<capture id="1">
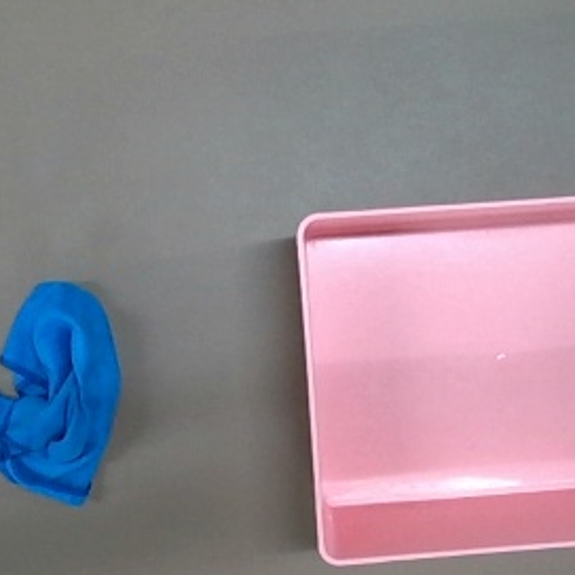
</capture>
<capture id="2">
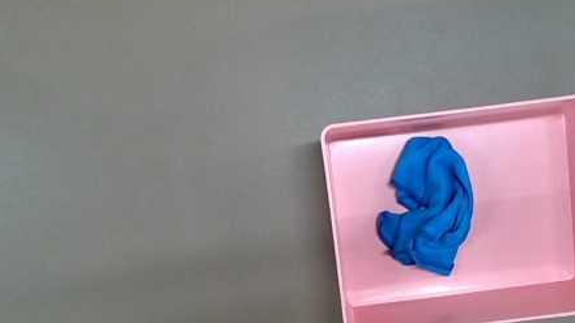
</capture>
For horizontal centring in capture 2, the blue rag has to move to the left.
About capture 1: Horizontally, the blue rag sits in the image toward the left.
